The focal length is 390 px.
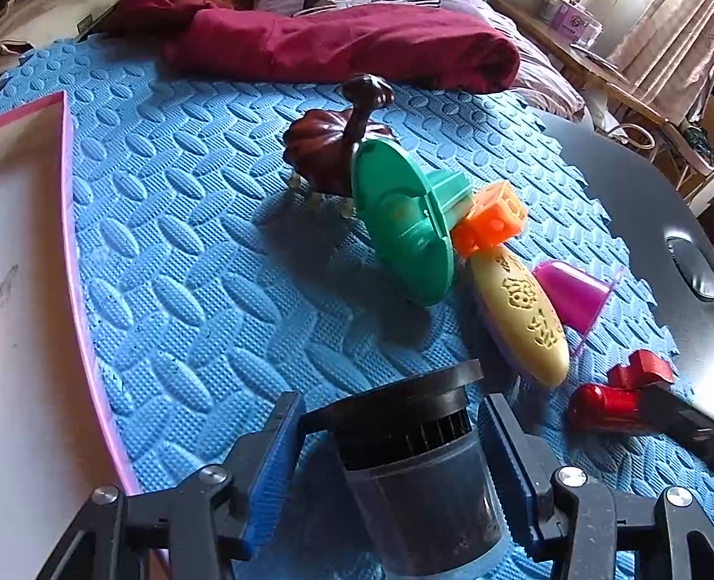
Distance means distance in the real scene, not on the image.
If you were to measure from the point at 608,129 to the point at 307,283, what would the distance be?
116.7 centimetres

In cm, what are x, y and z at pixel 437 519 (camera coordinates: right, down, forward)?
(2.0, 6.2, 8.8)

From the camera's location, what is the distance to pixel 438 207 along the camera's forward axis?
15.1 centimetres

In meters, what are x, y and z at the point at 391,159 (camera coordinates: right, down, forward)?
(0.013, -0.054, 0.150)

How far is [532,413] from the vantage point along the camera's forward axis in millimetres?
162

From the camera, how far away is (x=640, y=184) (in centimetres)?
45.0

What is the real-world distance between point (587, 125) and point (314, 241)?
0.640m

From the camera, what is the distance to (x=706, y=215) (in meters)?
1.662

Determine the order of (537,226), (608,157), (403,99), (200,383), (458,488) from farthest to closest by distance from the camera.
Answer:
(608,157)
(403,99)
(537,226)
(200,383)
(458,488)

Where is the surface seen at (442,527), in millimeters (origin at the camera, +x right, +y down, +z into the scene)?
(22, 64, 88)

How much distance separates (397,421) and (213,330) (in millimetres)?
88

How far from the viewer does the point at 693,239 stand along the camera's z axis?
0.450 m

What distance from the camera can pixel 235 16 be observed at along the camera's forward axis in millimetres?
223

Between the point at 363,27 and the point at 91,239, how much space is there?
0.857ft

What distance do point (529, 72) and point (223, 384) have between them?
0.606 meters

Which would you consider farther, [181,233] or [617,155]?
[617,155]

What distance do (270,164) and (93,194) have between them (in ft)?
0.331

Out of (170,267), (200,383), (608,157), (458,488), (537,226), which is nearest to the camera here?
(458,488)

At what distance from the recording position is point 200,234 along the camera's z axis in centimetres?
16.7

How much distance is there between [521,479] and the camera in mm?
70

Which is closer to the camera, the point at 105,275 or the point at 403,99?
the point at 105,275

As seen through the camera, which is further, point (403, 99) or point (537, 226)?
point (403, 99)

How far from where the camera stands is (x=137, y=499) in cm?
6.7
